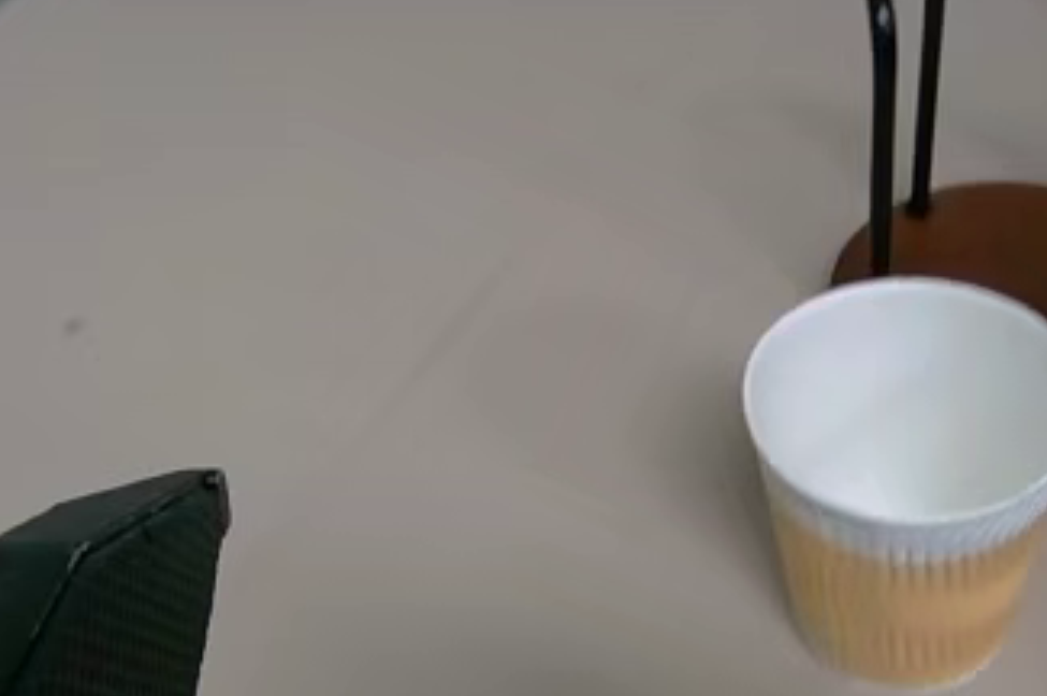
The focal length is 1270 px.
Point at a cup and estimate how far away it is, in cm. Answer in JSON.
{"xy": [916, 410], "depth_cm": 30.7}
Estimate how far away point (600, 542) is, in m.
0.37
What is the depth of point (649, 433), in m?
0.40
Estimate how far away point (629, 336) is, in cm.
42.6
